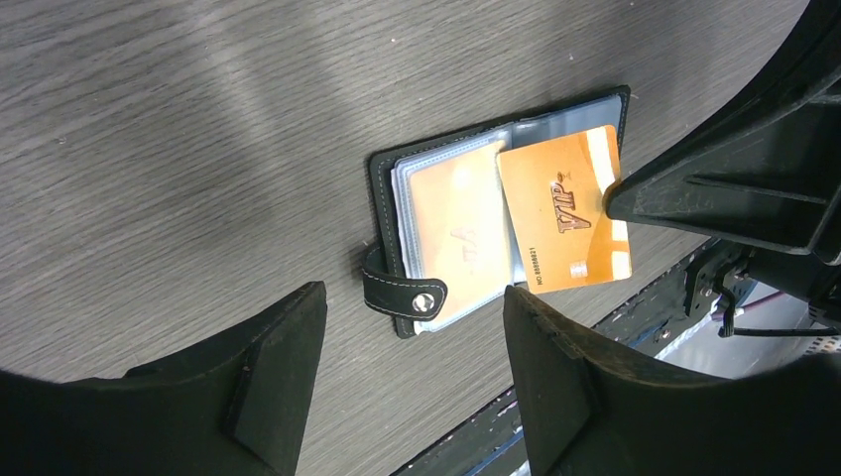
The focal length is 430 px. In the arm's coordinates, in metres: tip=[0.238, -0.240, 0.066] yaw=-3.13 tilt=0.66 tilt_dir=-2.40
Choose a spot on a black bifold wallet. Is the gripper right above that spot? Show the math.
Black bifold wallet: at (404, 297)
Spot straight below the gripper: (352, 235)
Offset right in the image ~ 0.011 m
Offset up in the image ~ -0.022 m
Image right, in the arm's axes = (cos(yaw), sin(yaw)) = (cos(-3.13), sin(-3.13)) = (-1.000, -0.012)
Image up, in the arm's axes = (-sin(yaw), cos(yaw)) = (0.012, -1.000)
Move = offset right * image right + offset up * image up = 0.011 * (-1.000, -0.012) + (-0.022) * (0.012, -1.000) = (-0.011, 0.022) m
New position = tip + move = (0.238, -0.240) + (-0.011, 0.022) = (0.227, -0.218) m
Length of the move = sqrt((-0.011)**2 + 0.022**2) = 0.025 m
Lined up (within 0.02 m)? 0.025 >= 0.02, so no
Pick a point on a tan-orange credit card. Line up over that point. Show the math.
Tan-orange credit card: at (558, 173)
Spot straight below the gripper: (352, 235)
Offset right in the image ~ 0.095 m
Offset up in the image ~ 0.022 m
Image right, in the arm's axes = (cos(yaw), sin(yaw)) = (cos(-3.13), sin(-3.13)) = (-1.000, -0.012)
Image up, in the arm's axes = (-sin(yaw), cos(yaw)) = (0.012, -1.000)
Move = offset right * image right + offset up * image up = 0.095 * (-1.000, -0.012) + 0.022 * (0.012, -1.000) = (-0.095, -0.023) m
New position = tip + move = (0.238, -0.240) + (-0.095, -0.023) = (0.143, -0.263) m
Length of the move = sqrt((-0.095)**2 + (-0.023)**2) = 0.098 m
Lined up to begin with (within 0.02 m)? 0.098 >= 0.02, so no
